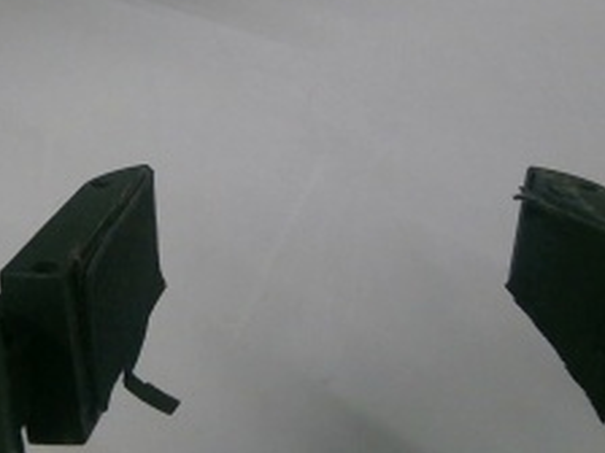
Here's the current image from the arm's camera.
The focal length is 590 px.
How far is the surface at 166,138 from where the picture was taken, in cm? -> about 20.8 centimeters
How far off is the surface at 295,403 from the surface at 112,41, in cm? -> about 18.3 centimeters
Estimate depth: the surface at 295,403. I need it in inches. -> about 5.7 inches
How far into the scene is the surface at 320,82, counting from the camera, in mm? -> about 219 millimeters
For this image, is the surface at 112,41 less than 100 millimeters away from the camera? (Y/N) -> N
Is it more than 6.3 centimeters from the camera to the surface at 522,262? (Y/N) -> Y
